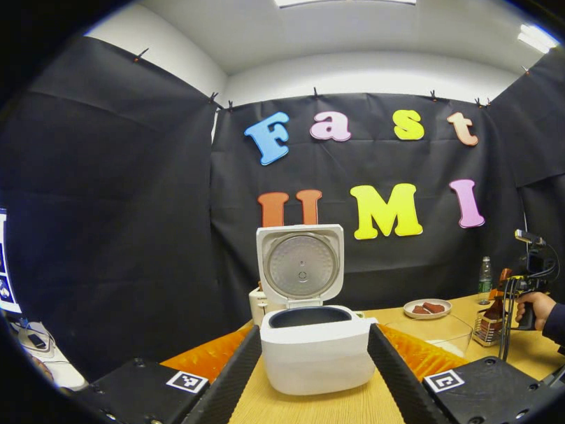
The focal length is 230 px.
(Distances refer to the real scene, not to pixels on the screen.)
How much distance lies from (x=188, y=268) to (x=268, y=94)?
68.67 inches

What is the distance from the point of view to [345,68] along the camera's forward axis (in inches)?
63.62

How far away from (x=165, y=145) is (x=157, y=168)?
0.139 metres

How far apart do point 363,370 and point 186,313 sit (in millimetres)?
817

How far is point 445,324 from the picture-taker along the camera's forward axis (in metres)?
0.499

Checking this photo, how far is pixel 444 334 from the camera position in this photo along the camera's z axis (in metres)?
0.437

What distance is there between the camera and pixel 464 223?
0.851m

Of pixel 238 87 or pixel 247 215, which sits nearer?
pixel 247 215

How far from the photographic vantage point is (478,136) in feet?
2.972

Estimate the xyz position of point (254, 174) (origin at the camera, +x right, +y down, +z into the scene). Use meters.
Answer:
(-0.152, -0.228, 1.179)

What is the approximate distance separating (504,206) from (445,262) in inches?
21.90

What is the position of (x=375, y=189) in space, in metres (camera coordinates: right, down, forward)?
(0.461, -0.137, 1.041)

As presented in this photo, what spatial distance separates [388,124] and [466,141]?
1.657 feet

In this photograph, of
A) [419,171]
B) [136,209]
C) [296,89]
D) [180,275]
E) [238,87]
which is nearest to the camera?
[136,209]

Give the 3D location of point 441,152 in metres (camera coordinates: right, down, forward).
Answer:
(0.858, -0.409, 0.969)

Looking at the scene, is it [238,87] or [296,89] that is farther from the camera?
[238,87]

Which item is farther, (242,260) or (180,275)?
(242,260)

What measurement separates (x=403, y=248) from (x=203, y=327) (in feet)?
3.483

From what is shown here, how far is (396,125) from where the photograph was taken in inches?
41.71

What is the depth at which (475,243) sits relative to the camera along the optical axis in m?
0.827

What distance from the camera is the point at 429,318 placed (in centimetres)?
57.1

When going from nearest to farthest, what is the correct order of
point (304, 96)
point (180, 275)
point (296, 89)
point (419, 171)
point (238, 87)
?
point (180, 275) → point (419, 171) → point (304, 96) → point (296, 89) → point (238, 87)

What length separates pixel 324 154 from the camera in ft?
3.712
